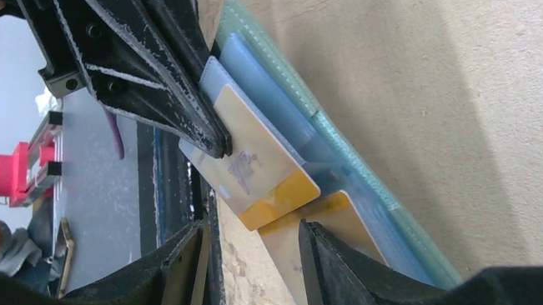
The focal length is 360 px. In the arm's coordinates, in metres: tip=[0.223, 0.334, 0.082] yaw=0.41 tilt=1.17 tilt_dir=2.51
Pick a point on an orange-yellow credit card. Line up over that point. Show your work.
Orange-yellow credit card: at (329, 211)
Where the gripper would land: (358, 230)
Offset right in the image: about 0.025 m, after correcting for the viewing angle (in raw pixels, the point is left of the landing spot)
Offset up in the image: about 0.010 m
Image right, in the arm's axes = (cos(yaw), sin(yaw)) = (cos(0.41), sin(0.41)) = (0.917, 0.399)
Image up, in the arm's axes = (-sin(yaw), cos(yaw)) = (-0.399, 0.917)
Move = offset right * image right + offset up * image up = 0.025 * (0.917, 0.399) + 0.010 * (-0.399, 0.917) = (0.019, 0.019) m
New position = tip + move = (0.223, 0.334) + (0.019, 0.019) = (0.242, 0.353) m
Distance to move = sqrt(0.019^2 + 0.019^2) = 0.027 m
Already lined up (within 0.02 m)? 0.027 >= 0.02, so no
